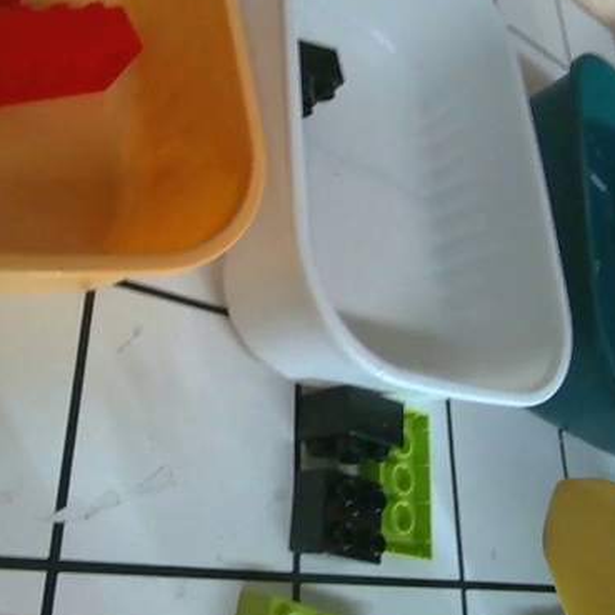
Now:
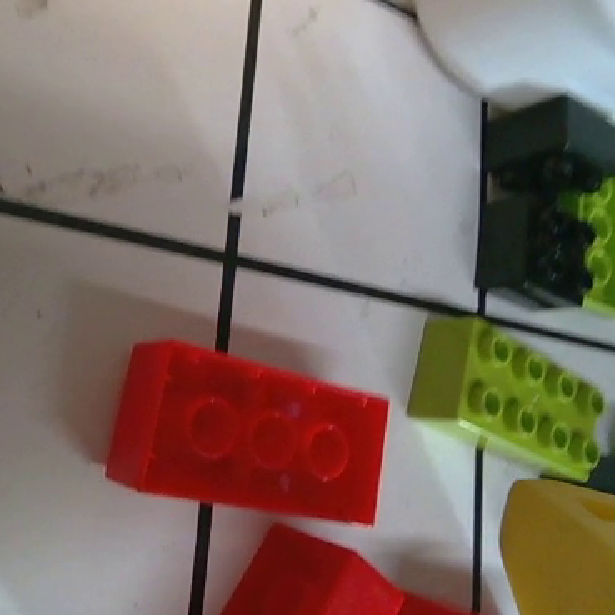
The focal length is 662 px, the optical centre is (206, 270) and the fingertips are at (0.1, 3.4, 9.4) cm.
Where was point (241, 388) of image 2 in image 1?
out of view
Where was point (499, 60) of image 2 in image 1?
[291, 361]
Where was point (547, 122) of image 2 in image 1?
[337, 407]
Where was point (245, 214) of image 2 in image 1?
[69, 520]
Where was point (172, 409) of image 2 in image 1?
out of view
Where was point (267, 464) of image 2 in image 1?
out of view
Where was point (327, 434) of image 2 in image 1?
out of view
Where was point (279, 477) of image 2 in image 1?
out of view
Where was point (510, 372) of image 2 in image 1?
out of view
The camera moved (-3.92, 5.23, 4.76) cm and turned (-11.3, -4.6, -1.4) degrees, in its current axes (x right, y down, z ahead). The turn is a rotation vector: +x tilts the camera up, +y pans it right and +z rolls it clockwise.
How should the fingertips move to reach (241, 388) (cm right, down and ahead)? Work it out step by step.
Same point in image 1: out of view, so can't triangulate
Depth by eye ≈ 14.8 cm
Right of the camera = (x - centre x) · depth / focal length = (241 - 206) · 14.8 / 662 = 0.8 cm
Down from the camera = (y - centre y) · depth / focal length = (388 - 270) · 14.8 / 662 = 2.6 cm
Offset = (right, down, depth) - fingertips = (0.8, 2.6, 14.8) - (0.1, 3.4, 9.4) = (0.7, -0.8, 5.4) cm
If I closed now, would that point be between the fingertips? no
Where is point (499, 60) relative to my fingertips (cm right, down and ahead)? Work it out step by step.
Same point in image 1: (291, 361)
Lens distortion: small
Corrected for the turn = (291, 361) rotated by (11.3, 4.6, 1.4) degrees = (344, 233)
Shift in y = 233 - 60 = 173 px
Pixels from centre = 233 - 270 = -37 px
Depth = (focal length · move down - pixels from centre · move ahead) / shift = (662 · 5.23 - (-37) · 4.76) / 173 = (3462.26 - (-176.12)) / 173 = 3638.38 / 173 = 21.0 cm
Right of the camera = (x - centre x) · depth / focal length = (499 - 206) · 21.0 / 662 = 9.3 cm
Down from the camera = (y - centre y) · depth / focal length = (60 - 270) · 21.0 / 662 = -6.7 cm
Offset = (right, down, depth) - fingertips = (9.3, -6.7, 21.0) - (0.1, 3.4, 9.4) = (9.2, -10.1, 11.6) cm
If I closed now, would that point be between the fingertips? no
